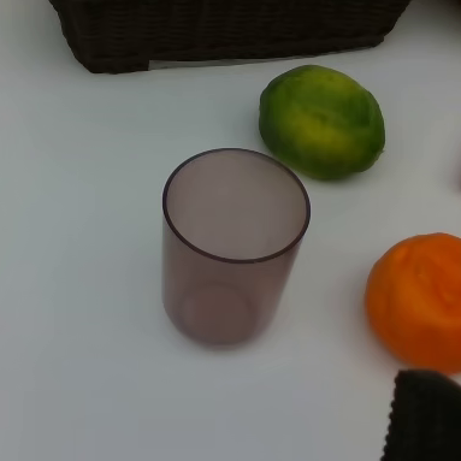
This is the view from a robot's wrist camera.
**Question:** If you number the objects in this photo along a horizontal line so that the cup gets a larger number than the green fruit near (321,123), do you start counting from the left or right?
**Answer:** right

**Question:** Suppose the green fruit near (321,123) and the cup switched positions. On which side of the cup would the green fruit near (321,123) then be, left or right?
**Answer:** left

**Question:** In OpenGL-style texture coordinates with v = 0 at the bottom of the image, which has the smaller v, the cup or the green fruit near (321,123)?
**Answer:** the cup

